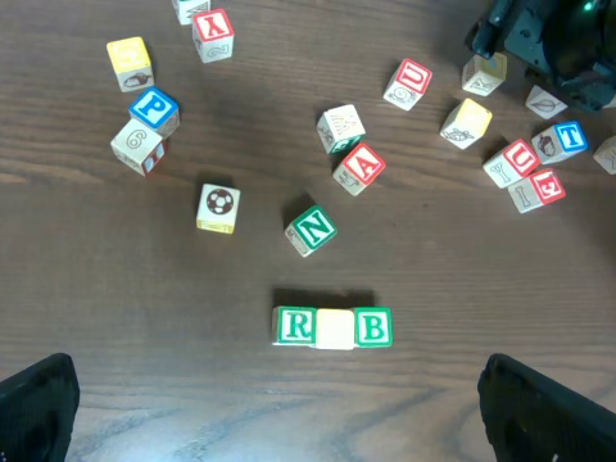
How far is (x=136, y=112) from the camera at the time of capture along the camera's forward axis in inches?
12.84

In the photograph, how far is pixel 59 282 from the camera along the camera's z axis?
0.309m

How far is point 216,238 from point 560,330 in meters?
0.327

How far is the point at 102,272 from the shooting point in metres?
0.319

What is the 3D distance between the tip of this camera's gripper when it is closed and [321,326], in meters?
0.230

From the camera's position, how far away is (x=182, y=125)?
364 millimetres

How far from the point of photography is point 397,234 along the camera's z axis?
0.388 metres

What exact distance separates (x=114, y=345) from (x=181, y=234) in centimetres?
10.1

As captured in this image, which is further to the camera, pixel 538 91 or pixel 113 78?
pixel 538 91

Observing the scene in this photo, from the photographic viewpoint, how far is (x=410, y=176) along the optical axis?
406 millimetres

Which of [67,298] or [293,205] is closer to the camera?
[67,298]

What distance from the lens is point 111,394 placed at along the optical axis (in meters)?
0.300

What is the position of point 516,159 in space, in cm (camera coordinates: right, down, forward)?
(19.3, -6.6, 40.2)

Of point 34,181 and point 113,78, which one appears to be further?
point 113,78

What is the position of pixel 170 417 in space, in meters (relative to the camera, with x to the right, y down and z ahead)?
(-0.104, 0.141, 0.306)

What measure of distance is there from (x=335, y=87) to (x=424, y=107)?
9.3 cm

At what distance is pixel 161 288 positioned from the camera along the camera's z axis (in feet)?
1.073

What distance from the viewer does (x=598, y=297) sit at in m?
0.422

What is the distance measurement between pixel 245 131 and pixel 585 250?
13.91 inches

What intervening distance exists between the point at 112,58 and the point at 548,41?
1.108ft

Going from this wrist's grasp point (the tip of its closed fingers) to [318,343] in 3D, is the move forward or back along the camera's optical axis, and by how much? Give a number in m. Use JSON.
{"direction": "forward", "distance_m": 0.222}

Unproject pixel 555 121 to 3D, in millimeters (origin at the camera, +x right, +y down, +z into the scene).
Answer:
(263, -117, 465)

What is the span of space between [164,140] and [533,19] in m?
0.303

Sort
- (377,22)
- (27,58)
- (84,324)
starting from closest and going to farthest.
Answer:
(84,324), (27,58), (377,22)

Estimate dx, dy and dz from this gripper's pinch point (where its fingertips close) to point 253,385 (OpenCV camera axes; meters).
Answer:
(-0.035, 0.088, 0.231)

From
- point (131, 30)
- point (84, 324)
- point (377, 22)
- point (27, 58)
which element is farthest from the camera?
point (377, 22)

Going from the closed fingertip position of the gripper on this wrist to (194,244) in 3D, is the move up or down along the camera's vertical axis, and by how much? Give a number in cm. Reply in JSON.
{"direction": "up", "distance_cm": 2.3}
